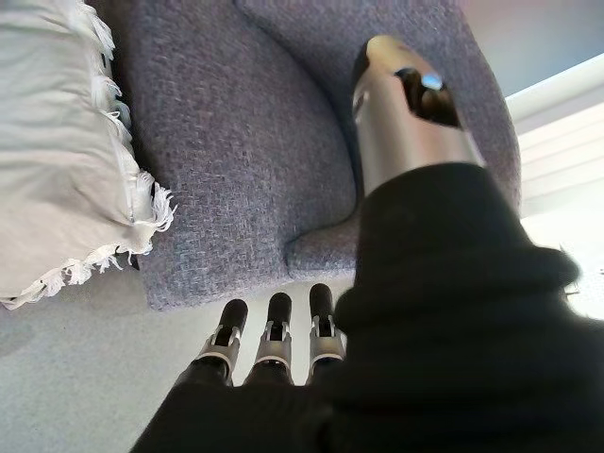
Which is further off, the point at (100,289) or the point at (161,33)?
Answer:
the point at (100,289)
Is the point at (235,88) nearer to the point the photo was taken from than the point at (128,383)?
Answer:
yes
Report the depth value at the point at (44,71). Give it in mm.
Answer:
around 349 millimeters
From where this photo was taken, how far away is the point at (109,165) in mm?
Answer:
around 363 millimeters
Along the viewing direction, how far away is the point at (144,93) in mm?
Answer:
around 427 millimeters
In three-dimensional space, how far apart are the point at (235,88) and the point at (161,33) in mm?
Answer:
around 128 millimeters
